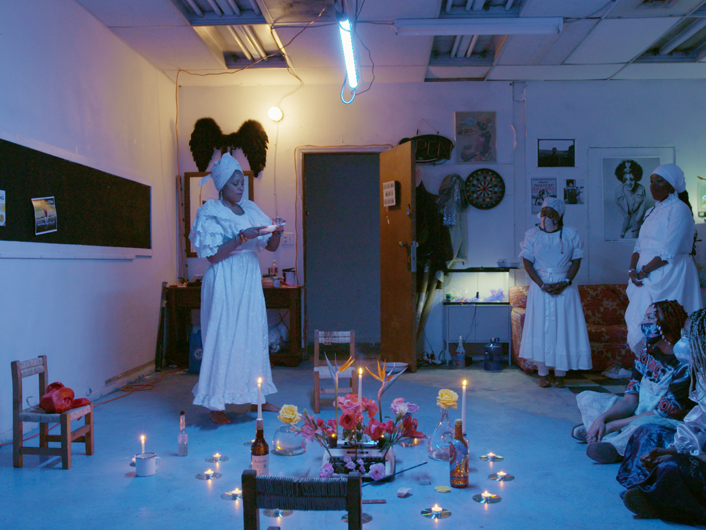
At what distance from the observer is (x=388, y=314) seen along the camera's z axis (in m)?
6.40

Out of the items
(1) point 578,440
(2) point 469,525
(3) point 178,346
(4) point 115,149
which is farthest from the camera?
(3) point 178,346

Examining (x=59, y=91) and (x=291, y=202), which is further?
(x=291, y=202)

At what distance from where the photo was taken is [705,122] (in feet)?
22.3

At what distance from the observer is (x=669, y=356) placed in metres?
2.99

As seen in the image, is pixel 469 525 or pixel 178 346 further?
pixel 178 346

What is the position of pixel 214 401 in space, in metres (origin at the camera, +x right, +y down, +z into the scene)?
(-0.93, 0.91, 4.00)

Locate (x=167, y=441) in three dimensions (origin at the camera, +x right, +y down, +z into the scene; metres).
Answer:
(-1.18, 1.12, 3.78)

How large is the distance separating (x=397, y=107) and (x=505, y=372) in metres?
3.25

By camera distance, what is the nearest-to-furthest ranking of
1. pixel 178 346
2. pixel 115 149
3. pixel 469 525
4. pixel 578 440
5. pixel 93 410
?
pixel 469 525
pixel 578 440
pixel 93 410
pixel 115 149
pixel 178 346

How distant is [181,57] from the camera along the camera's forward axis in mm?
6074

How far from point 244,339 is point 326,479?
2834 mm

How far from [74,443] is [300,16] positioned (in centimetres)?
379

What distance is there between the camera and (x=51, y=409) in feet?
11.0

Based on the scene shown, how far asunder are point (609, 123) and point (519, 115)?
1.06m

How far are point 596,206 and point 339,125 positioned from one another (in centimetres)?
314

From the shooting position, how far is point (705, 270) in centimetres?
630

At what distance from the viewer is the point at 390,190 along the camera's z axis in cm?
639

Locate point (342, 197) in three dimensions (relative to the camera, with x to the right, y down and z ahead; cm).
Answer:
(-15, -99, 862)

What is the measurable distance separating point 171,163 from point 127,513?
15.6ft

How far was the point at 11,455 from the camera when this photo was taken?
141 inches

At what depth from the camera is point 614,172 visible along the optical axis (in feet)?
22.3

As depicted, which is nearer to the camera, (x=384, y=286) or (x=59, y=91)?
(x=59, y=91)
